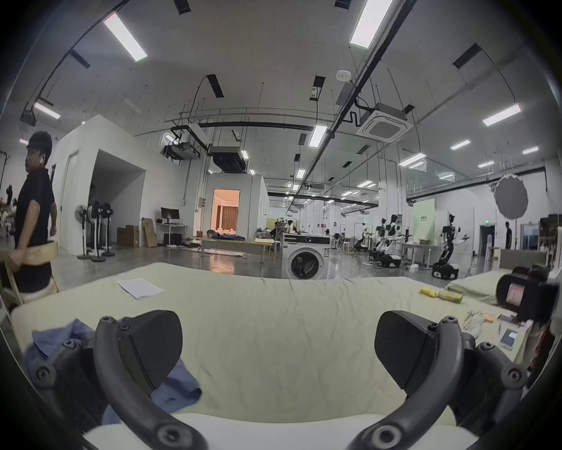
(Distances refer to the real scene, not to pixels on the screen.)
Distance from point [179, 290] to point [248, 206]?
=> 657.2 cm
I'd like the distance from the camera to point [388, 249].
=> 450.9 cm
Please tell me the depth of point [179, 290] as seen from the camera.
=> 69.1 cm
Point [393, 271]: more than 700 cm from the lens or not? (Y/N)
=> N
